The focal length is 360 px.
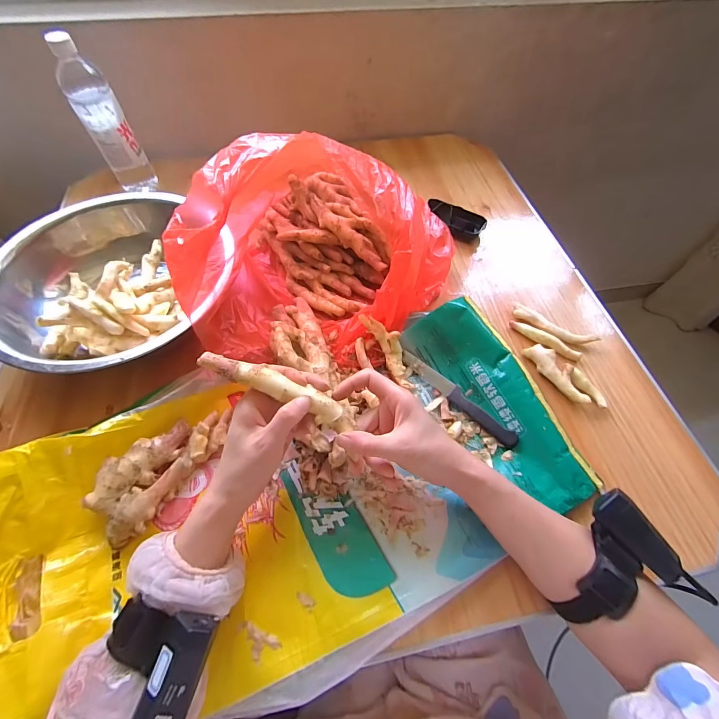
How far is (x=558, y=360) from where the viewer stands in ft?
1.537

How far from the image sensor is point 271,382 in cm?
33.1

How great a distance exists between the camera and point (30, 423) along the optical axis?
1.436 feet

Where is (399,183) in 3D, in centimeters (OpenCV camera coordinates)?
(5.2, -22.8, 44.7)

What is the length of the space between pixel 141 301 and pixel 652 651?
2.030 feet

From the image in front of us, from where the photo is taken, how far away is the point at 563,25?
65.5 cm

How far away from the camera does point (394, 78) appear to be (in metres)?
0.684

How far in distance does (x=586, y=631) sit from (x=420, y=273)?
39.7 cm

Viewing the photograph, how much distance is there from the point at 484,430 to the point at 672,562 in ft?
0.616

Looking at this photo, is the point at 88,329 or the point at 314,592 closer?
the point at 314,592

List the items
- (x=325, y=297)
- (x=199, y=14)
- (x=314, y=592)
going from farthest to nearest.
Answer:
(x=199, y=14) → (x=325, y=297) → (x=314, y=592)

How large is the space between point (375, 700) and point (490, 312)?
1.681ft

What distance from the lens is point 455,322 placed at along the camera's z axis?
453 millimetres

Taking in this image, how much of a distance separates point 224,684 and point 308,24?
90.9cm

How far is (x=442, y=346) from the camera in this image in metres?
0.463

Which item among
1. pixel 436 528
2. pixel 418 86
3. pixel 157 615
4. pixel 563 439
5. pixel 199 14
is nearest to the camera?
pixel 157 615

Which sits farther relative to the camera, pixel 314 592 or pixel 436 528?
pixel 436 528

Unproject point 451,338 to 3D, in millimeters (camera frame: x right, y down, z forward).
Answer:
(120, -29, 458)

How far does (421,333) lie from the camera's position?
46.8 cm

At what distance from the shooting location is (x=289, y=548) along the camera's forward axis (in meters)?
0.355

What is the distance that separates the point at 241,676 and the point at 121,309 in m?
0.385

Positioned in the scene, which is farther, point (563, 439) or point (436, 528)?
point (563, 439)

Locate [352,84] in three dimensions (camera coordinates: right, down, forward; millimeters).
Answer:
(-12, -548, 684)
